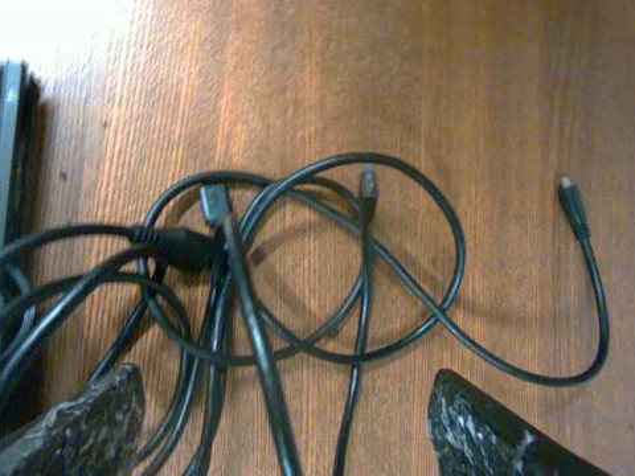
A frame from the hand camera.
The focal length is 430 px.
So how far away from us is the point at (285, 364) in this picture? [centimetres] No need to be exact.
Looks like 24 cm.
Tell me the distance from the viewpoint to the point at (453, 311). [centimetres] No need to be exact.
Depth: 28 cm.
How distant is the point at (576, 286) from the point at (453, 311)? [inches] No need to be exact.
The distance is about 4 in.
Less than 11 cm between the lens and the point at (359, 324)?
No
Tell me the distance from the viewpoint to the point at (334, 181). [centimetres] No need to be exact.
It's roughly 25 cm from the lens.
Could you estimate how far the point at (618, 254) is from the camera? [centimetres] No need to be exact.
It's 33 cm away.
